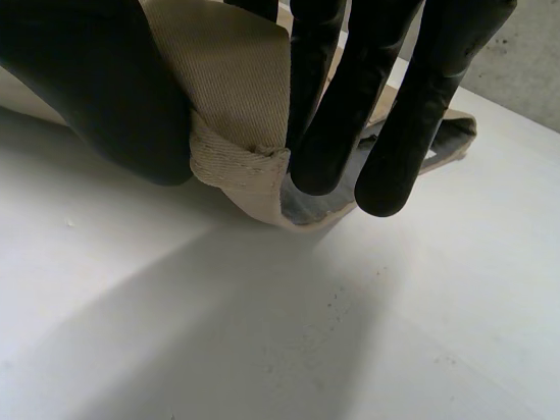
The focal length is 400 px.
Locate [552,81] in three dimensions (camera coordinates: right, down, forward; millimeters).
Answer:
(371, -176, 562)

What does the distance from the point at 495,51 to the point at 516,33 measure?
0.032 m

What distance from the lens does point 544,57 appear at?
55.7cm

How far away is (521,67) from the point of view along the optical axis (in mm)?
574

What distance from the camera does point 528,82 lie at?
57.6 cm

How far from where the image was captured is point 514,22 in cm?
55.9

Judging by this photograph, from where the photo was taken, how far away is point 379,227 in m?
0.240

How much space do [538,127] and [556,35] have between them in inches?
4.74

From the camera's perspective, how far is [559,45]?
0.544 m

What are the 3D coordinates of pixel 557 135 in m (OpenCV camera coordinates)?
(0.380, -0.103, 0.565)

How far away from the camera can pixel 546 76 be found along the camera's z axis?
564 millimetres

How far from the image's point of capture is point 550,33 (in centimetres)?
54.4

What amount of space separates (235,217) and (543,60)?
1.823ft

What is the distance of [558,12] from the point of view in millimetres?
532

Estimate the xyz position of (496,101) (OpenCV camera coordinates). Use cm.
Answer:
(31.9, -16.1, 60.5)
